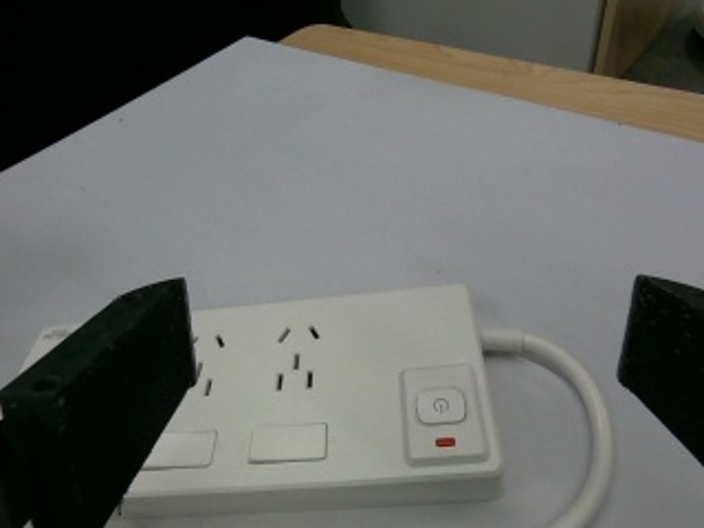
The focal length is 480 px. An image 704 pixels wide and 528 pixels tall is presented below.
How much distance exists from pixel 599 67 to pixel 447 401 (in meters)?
1.358

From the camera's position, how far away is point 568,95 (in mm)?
376

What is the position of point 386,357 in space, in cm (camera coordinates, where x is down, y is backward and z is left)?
(3.8, -19.5, -1.4)

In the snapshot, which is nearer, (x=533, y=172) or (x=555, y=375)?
(x=555, y=375)

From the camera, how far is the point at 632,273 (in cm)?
23.1

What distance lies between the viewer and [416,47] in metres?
0.484

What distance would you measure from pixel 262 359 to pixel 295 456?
0.153 feet

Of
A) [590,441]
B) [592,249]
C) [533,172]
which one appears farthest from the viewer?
[533,172]

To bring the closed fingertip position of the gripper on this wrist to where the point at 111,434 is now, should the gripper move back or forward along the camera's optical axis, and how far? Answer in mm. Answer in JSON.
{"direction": "back", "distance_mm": 44}

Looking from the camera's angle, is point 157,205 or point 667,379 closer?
point 667,379

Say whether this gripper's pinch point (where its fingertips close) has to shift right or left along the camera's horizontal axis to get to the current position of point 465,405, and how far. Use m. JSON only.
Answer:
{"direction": "right", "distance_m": 0.030}

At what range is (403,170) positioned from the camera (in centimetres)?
31.9

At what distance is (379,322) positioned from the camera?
0.208m

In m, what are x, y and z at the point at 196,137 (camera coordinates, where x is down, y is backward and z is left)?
(-0.105, -0.398, 0.128)

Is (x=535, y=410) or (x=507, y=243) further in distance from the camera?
(x=507, y=243)

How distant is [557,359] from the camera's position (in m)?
0.201

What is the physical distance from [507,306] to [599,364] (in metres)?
0.048

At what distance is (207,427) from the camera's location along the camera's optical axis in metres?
0.188

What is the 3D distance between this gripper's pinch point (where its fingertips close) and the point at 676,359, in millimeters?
55

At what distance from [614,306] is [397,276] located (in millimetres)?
106

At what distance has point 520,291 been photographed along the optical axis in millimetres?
236

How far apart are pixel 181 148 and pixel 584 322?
322 millimetres

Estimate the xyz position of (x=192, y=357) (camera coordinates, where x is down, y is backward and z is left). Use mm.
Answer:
(18, -93, 31)

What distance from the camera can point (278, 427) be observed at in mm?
183

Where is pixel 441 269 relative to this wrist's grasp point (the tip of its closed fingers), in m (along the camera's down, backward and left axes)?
(-0.003, -0.143, -0.036)

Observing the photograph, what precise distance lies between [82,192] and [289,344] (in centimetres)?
25.7

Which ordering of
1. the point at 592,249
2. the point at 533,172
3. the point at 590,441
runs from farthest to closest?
1. the point at 533,172
2. the point at 592,249
3. the point at 590,441
